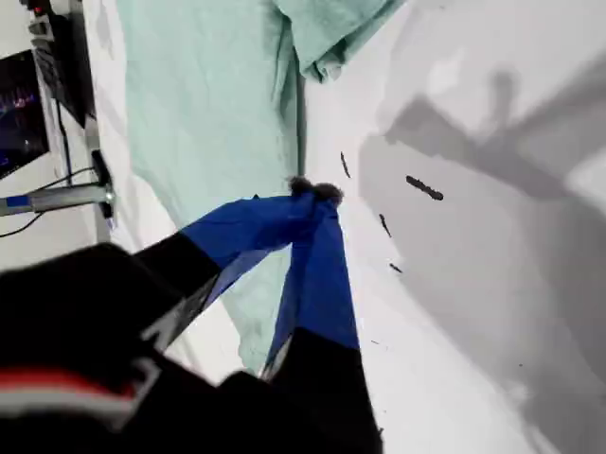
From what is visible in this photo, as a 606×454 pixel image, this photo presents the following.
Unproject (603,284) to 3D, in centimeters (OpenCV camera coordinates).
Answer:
(7.2, 1.4, 11.2)

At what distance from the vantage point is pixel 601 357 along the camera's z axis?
0.116 metres

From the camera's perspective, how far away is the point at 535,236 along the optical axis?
0.123 meters

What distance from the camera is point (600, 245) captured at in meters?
0.110

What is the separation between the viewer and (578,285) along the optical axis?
0.117 m

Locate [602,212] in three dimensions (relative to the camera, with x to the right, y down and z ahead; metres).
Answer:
(0.070, -0.003, 0.108)

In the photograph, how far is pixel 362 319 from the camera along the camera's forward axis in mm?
199

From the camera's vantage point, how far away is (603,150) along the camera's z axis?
104mm

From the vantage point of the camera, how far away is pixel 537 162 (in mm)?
117

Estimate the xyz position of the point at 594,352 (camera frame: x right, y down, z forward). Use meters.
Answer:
(0.074, 0.032, 0.118)

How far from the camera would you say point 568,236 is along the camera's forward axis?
0.116 meters

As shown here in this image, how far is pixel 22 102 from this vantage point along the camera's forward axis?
920mm
